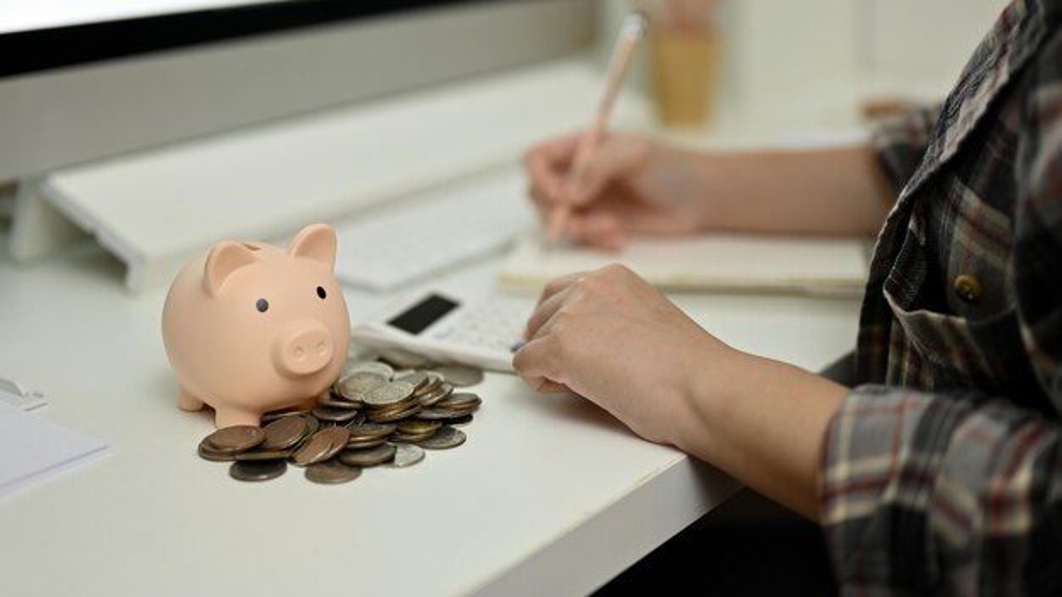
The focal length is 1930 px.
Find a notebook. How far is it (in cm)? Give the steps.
Location: (703, 263)
Edge pixels: (503, 263), (866, 263)
Size in pixels = 866 − 503 = 363 px
Actual size ≈ 20.9 cm
Depth = focal length × actual size / size in pixels = 1930 × 20.9 / 363 = 111.1 cm
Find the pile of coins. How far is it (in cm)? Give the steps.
Location: (355, 423)
Edge pixels: (202, 457), (480, 379)
Size in pixels = √((480 − 202)² + (457 − 379)²) = 289 px
Actual size ≈ 13.6 cm
Depth = focal length × actual size / size in pixels = 1930 × 13.6 / 289 = 90.8 cm
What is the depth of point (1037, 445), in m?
0.819
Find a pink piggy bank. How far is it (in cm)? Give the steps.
Location: (257, 326)
Edge pixels: (180, 406), (335, 233)
Size in pixels = √((335 − 180)² + (406 − 233)²) = 232 px
Actual size ≈ 10.9 cm
Depth = focal length × actual size / size in pixels = 1930 × 10.9 / 232 = 90.7 cm
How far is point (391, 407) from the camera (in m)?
0.913
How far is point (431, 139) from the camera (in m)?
1.311
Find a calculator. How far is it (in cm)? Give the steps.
Location: (452, 328)
Edge pixels: (353, 326), (523, 328)
Size in pixels = √((523 − 353)² + (328 − 326)²) = 170 px
Actual size ≈ 8.8 cm
Depth = focal length × actual size / size in pixels = 1930 × 8.8 / 170 = 99.9 cm
